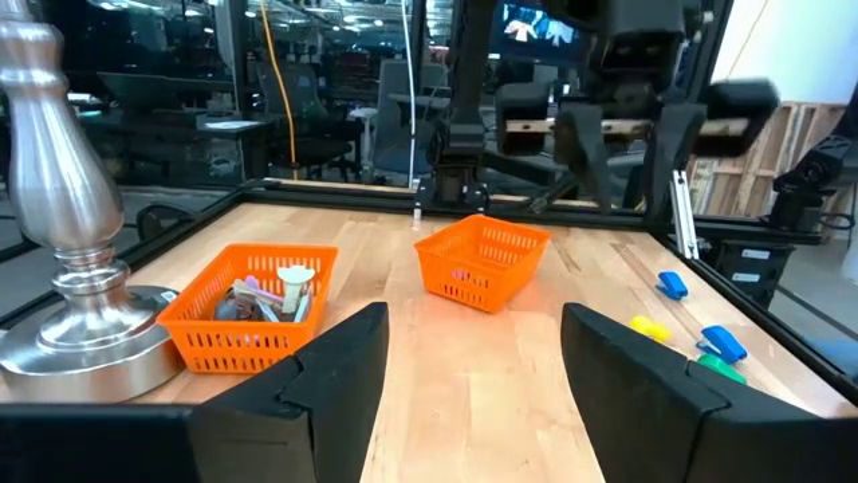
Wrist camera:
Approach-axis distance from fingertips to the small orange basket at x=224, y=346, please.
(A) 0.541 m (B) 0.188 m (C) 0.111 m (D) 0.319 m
B
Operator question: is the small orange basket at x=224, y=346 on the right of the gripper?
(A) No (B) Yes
A
